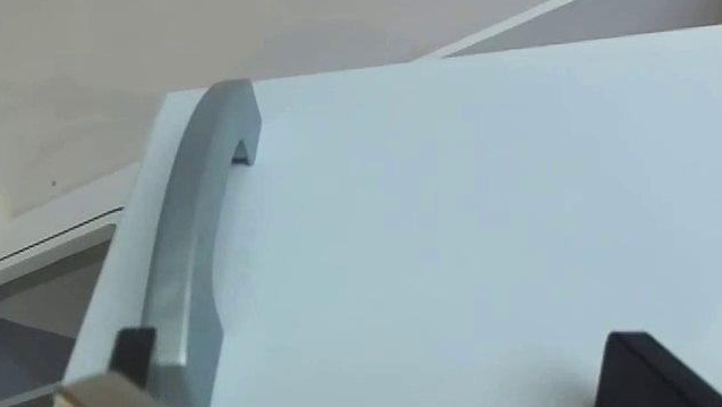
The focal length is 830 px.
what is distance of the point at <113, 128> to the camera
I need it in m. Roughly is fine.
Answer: 0.52 m
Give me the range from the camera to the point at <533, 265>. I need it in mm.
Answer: 213 mm
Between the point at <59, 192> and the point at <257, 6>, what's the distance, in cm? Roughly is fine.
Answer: 20 cm
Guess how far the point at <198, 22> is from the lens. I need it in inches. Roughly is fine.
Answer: 19 in
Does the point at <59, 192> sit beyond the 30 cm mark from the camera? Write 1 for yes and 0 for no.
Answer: 1
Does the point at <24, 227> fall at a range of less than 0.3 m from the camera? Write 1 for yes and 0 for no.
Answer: 0
